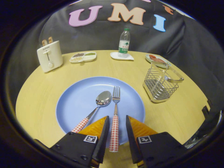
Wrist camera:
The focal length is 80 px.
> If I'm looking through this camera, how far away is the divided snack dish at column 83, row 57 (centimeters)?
Looks like 40.8 cm.
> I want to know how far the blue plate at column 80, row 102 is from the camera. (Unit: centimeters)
18.2 cm.
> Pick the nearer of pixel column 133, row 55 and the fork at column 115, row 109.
Going with the fork at column 115, row 109.
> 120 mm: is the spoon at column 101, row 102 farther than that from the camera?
Yes
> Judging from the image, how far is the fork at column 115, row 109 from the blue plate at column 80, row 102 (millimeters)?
I'd say 95 mm.
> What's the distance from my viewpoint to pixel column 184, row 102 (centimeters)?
Somewhere near 18.3 cm.
